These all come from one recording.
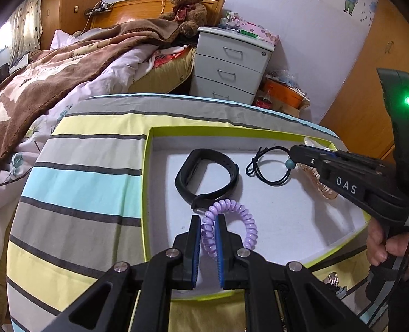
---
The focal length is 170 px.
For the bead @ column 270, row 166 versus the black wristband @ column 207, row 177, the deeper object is the bead.
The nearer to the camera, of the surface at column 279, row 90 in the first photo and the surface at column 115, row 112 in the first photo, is the surface at column 115, row 112 in the first photo.
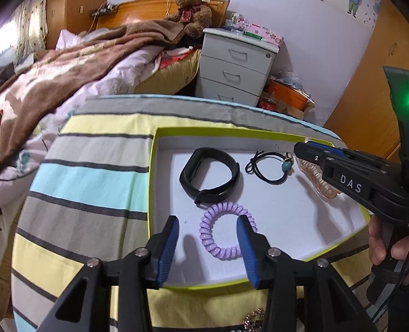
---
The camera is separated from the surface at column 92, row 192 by 0.146 m.
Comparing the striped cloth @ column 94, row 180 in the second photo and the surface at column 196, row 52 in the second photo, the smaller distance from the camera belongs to the striped cloth @ column 94, row 180 in the second photo.
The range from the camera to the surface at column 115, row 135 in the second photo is 0.198 m.
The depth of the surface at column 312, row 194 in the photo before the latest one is 0.184 m.
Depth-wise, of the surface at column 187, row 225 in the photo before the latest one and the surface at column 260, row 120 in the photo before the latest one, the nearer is the surface at column 187, row 225 in the photo before the latest one.
